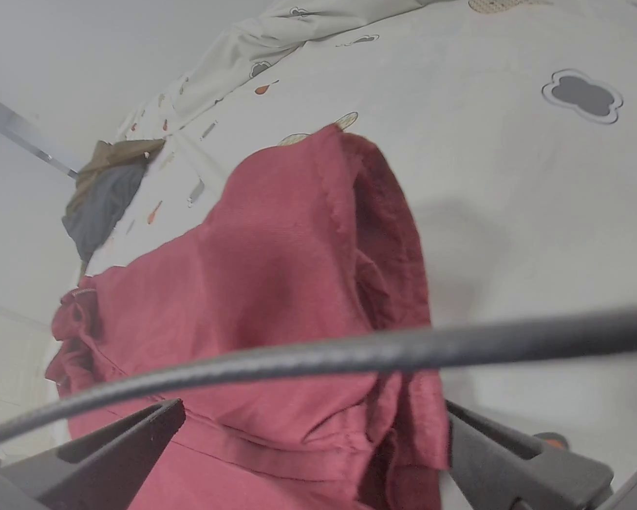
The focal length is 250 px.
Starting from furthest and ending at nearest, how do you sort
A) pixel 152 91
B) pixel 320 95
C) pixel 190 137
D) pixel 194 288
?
pixel 152 91
pixel 190 137
pixel 320 95
pixel 194 288

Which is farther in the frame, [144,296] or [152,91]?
[152,91]

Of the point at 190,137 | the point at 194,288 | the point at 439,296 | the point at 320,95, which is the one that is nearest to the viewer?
the point at 439,296

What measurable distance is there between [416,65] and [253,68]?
36.9 cm

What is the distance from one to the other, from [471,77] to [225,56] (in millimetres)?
495

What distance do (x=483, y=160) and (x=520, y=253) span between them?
0.05m

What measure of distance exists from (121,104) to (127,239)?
4.373 feet

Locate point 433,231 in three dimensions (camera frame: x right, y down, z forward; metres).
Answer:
(0.048, -0.010, 0.102)

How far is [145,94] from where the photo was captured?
1045 mm

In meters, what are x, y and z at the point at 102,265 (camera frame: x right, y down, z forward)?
(-0.496, 0.014, 0.466)

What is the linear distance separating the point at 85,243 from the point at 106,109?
1209 mm

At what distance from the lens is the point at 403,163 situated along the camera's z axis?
127mm

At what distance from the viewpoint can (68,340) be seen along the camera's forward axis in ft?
0.81

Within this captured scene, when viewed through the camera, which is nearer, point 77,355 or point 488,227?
point 488,227

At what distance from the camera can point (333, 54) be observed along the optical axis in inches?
10.09

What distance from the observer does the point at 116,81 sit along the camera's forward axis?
944mm

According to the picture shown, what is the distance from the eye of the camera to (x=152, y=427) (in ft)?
0.20

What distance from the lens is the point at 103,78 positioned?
0.91 metres

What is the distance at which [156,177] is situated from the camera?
0.49m

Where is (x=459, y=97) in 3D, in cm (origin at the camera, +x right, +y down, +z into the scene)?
(8.4, -9.3, 12.8)

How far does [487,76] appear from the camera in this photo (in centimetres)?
12.3

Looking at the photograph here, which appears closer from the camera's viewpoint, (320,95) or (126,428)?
(126,428)

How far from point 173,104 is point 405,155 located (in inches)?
32.77
